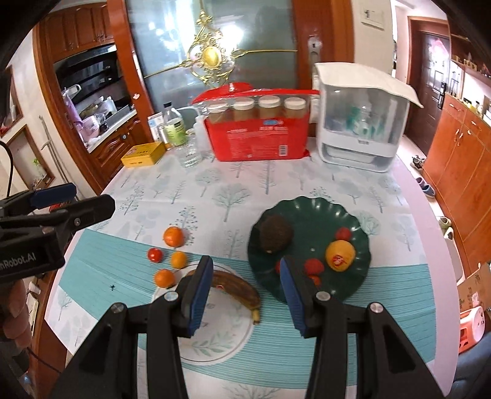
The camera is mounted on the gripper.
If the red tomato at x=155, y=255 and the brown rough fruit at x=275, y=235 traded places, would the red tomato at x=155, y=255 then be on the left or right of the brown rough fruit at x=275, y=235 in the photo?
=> right
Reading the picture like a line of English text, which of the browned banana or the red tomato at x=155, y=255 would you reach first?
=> the red tomato
